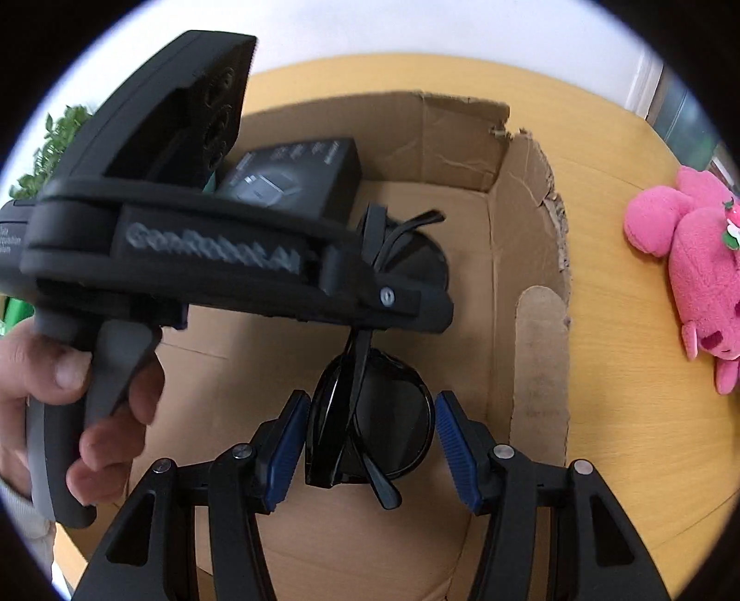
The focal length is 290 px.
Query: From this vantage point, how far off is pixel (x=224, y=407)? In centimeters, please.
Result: 16.2 cm
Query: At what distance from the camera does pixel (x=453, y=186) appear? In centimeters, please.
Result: 20.6 cm
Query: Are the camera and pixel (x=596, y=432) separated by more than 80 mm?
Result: Yes
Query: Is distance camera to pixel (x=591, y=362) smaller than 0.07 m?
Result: No
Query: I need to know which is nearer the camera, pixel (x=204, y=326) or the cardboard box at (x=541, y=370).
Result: The cardboard box at (x=541, y=370)
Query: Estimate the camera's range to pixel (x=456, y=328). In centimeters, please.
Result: 16.4 cm
